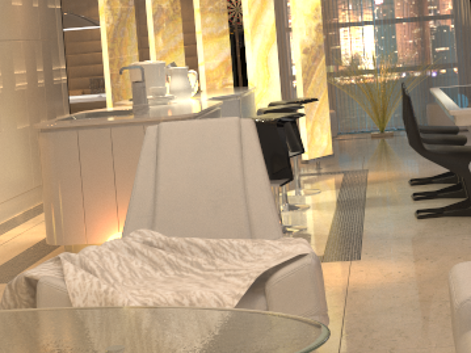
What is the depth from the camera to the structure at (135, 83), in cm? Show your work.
Edge pixels: (131, 64), (137, 109)
Real span parallel to the image plane ≈ 30.5 cm
Span in pixels = √((137 - 131)² + (109 - 64)²) = 45 px
Focal length ≈ 1160 px
Depth = focal length × real span / span in pixels = 1160 × 30.5 / 45 = 786.2 cm
